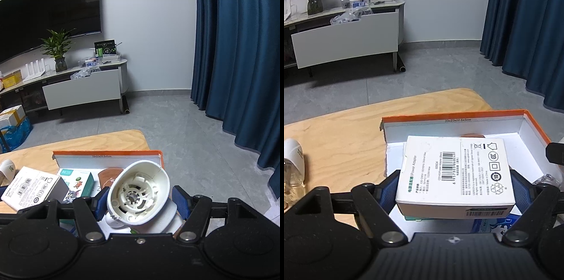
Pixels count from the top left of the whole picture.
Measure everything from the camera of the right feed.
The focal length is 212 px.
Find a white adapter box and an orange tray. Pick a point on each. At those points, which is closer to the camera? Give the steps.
White adapter box: pixel (457, 173), depth ≈ 13.4 cm
Orange tray: pixel (536, 125), depth ≈ 30.9 cm
Compare the depths: 13.4 < 30.9
Closer to the camera: white adapter box
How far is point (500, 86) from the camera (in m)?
1.284
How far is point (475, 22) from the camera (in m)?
1.594
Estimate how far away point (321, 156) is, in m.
0.267
